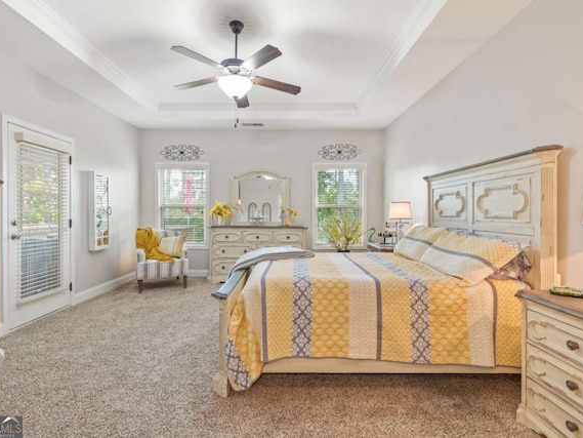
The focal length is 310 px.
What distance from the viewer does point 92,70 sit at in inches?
127

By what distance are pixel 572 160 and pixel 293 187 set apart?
13.1ft

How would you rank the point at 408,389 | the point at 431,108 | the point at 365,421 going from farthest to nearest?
the point at 431,108 → the point at 408,389 → the point at 365,421

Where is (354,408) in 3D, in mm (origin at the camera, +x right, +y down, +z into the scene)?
(369, 1125, 1844)

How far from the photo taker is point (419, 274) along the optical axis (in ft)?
7.37

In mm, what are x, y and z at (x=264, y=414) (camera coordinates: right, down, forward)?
(-155, 1124, 1774)

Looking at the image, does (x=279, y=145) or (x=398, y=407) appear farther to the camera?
(x=279, y=145)

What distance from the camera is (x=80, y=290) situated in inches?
157

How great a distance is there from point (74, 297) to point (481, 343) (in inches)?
172

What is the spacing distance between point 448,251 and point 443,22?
178cm

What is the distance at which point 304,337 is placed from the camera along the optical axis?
2002mm

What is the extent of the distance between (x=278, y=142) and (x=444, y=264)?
3.89 meters

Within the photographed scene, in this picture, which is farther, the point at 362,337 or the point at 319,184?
the point at 319,184

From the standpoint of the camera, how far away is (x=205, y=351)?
256cm

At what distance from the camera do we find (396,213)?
13.5 ft

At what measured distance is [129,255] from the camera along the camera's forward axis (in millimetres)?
5136

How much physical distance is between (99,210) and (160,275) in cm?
124

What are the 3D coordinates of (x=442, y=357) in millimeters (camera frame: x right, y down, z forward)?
(958, 881, 1992)

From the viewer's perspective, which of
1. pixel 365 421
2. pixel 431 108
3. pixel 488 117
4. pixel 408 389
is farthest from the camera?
pixel 431 108

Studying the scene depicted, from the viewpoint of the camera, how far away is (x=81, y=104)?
13.0 feet

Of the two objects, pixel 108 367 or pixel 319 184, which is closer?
pixel 108 367

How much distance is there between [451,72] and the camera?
10.8ft

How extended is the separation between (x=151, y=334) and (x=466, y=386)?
8.58ft
